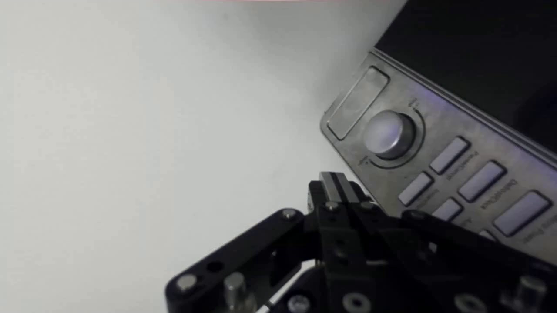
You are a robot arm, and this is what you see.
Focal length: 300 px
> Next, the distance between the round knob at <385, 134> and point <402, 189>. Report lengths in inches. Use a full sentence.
Measured in 3D, the distance from the round knob at <385, 134> to point <402, 189> is 1.5 in.
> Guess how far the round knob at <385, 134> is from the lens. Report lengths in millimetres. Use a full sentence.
The round knob at <385, 134> has a depth from the camera of 195 mm.
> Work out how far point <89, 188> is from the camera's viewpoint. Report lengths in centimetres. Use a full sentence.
From the viewpoint of this photo, point <89, 188> is 25.6 cm away.
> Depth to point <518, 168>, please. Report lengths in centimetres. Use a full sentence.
Point <518, 168> has a depth from the camera of 14.2 cm.
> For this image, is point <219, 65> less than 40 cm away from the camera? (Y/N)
Y
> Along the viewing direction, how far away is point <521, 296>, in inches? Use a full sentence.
From the viewpoint of this photo, point <521, 296> is 3.3 in away.
